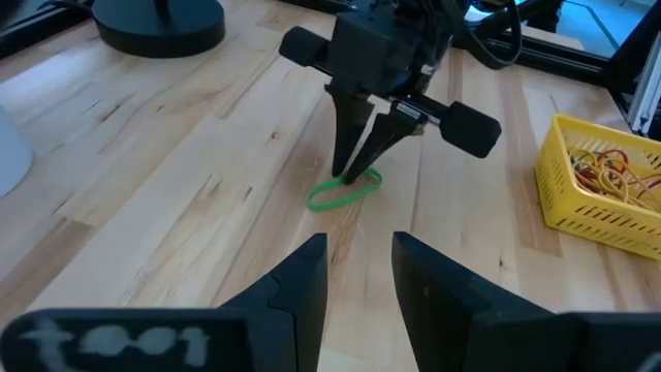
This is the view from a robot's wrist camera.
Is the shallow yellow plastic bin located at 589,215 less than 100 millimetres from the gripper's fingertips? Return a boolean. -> false
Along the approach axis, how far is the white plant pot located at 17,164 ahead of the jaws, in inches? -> around 6 inches
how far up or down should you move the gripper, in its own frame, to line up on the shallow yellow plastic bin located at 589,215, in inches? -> down by 2 inches
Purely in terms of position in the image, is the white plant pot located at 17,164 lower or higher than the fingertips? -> higher
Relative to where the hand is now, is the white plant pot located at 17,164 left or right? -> left
